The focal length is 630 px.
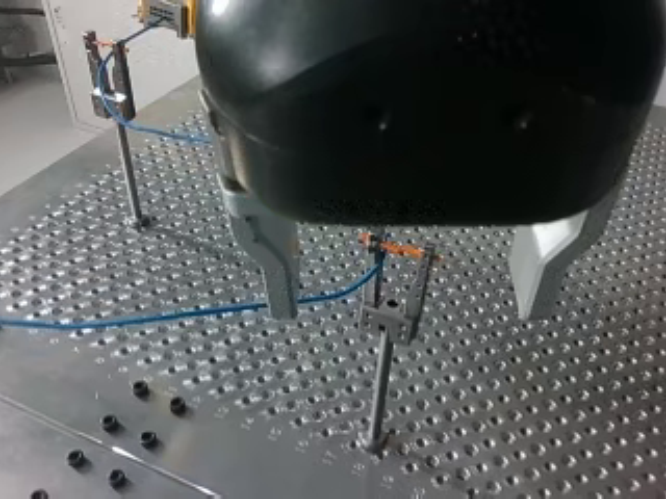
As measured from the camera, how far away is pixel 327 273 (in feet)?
1.765

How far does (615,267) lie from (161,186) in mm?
434

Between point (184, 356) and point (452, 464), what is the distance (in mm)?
204

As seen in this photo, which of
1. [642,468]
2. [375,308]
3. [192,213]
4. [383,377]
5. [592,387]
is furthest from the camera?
[192,213]

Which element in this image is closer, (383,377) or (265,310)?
(383,377)

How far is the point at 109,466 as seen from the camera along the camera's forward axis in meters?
0.391

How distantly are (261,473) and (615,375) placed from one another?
0.876 ft

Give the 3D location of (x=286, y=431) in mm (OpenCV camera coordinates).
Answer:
(-31, 120, 414)

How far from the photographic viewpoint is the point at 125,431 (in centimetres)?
41.1

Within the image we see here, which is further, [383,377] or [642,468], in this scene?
[642,468]

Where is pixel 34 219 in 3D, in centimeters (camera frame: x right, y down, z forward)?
(-26.5, -2.7, 57.9)

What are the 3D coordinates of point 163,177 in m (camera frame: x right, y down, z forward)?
(-0.168, -0.071, 0.641)

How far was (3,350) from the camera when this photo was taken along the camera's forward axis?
1.508ft

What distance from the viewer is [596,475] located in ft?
1.297

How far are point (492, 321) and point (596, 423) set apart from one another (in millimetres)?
111

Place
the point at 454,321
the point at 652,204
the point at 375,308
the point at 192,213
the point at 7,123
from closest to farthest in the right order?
the point at 375,308 < the point at 454,321 < the point at 192,213 < the point at 652,204 < the point at 7,123

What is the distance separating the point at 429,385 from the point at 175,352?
7.31 inches

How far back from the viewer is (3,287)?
0.509 m

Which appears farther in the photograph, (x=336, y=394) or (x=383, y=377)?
(x=336, y=394)

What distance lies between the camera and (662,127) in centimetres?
77.3

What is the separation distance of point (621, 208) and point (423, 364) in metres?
0.309

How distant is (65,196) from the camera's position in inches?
23.91

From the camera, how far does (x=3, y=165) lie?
1872 millimetres
